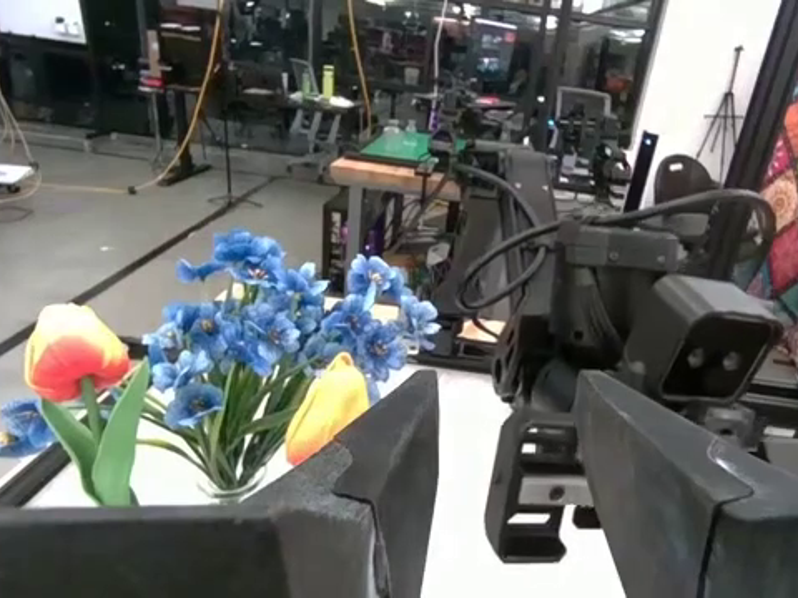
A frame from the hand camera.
Between saying the leaf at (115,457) is on the photo's right and saying it is on the photo's left, which is accurate, the second or the first? the second
Suppose the image is mirrored across its vertical midline. Is the leaf then right or left of centre? right
